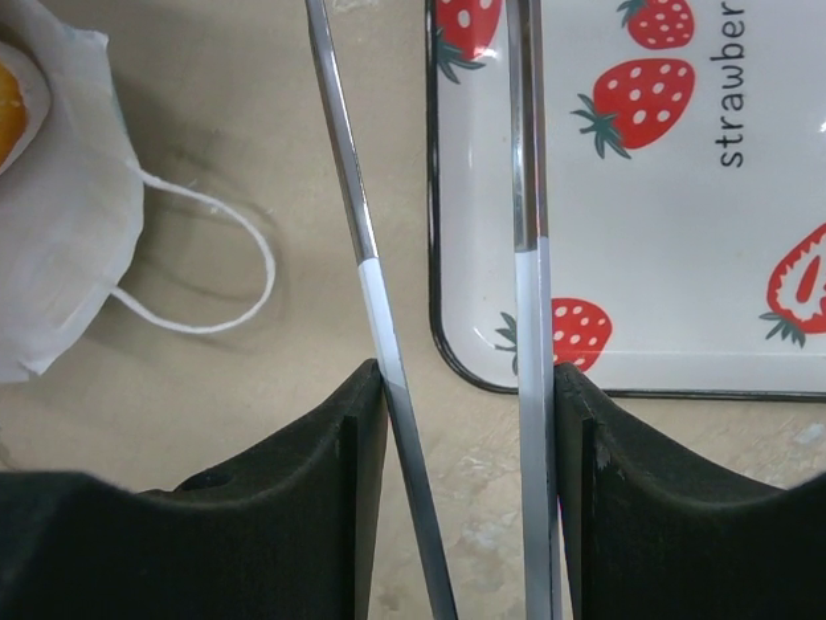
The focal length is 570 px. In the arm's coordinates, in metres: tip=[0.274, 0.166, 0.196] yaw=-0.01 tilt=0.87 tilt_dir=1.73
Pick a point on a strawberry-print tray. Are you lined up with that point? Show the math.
Strawberry-print tray: pixel (757, 102)
Where the gripper would land if lowered vertically: (539, 323)
Offset right in the picture ~ 0.115 m
Offset up in the picture ~ 0.117 m
Picture right, in the arm's axes = (cos(yaw), sin(yaw)) = (cos(-0.01), sin(-0.01)) = (1.000, -0.010)
Picture up, in the arm's axes = (-sin(yaw), cos(yaw)) = (0.010, 1.000)
Move = offset right * picture right + offset up * picture up = 0.115 * (1.000, -0.010) + 0.117 * (0.010, 1.000) = (0.116, 0.116) m
Target = tip + move = (0.274, 0.166) + (0.116, 0.116) = (0.390, 0.282) m
Length of the move = sqrt(0.116**2 + 0.116**2) = 0.164 m
Lined up (within 0.02 m)? 0.164 >= 0.02, so no
